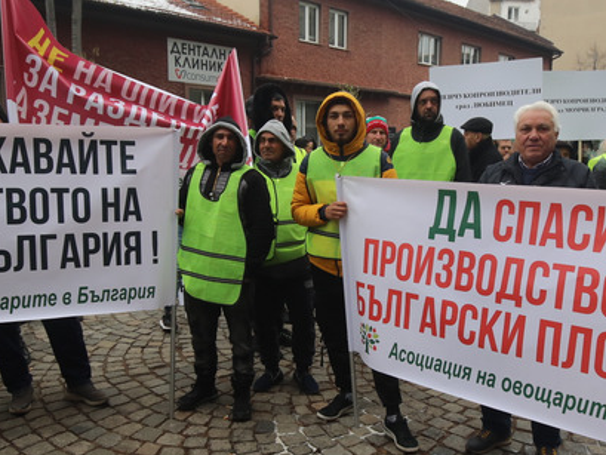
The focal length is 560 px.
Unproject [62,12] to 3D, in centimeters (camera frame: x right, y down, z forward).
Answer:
(-535, -479, 1265)

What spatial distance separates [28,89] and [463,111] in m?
5.71

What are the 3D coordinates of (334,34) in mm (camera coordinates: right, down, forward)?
(1087, -6656, 19541)

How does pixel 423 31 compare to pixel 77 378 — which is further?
pixel 423 31

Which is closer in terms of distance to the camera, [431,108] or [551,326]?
[551,326]

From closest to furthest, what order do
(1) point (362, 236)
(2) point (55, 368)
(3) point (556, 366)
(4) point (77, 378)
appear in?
(3) point (556, 366) → (1) point (362, 236) → (4) point (77, 378) → (2) point (55, 368)

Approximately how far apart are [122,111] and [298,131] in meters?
13.9

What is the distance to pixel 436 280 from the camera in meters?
2.80

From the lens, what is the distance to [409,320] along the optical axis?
2906mm

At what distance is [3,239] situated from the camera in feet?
10.6

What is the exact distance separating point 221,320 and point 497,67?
4.94 meters

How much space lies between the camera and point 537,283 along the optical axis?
248 cm

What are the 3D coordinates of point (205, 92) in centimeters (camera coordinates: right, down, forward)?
(-285, -393, 1648)

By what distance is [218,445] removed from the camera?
128 inches

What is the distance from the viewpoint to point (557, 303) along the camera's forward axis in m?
2.41

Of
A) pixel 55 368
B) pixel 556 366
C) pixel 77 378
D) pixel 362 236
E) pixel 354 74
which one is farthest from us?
pixel 354 74

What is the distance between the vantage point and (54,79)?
4.34 meters

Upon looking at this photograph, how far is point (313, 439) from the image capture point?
3.31m

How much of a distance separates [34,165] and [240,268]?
1.33m

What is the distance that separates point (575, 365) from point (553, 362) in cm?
9

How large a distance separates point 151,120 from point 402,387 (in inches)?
113

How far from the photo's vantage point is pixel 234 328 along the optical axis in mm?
3596

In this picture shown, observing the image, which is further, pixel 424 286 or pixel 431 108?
pixel 431 108
